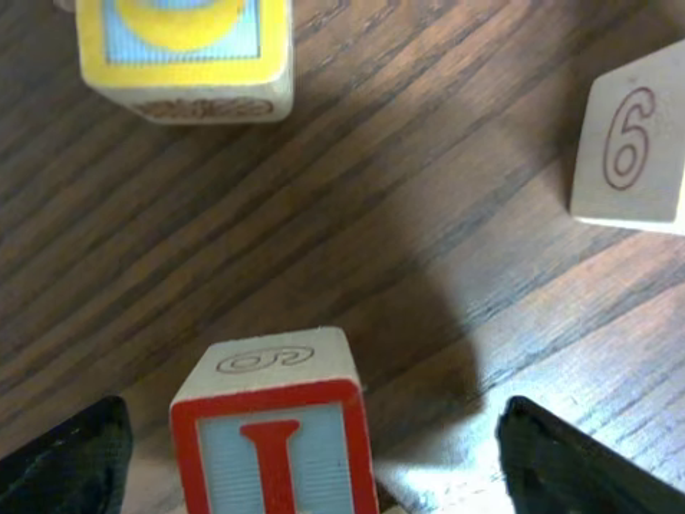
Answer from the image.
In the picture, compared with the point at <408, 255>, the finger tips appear lower.
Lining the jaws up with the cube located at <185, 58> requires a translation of 2 centimeters left and 7 centimeters up.
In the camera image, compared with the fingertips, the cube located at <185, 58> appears higher.
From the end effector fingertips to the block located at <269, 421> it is 3 centimeters.
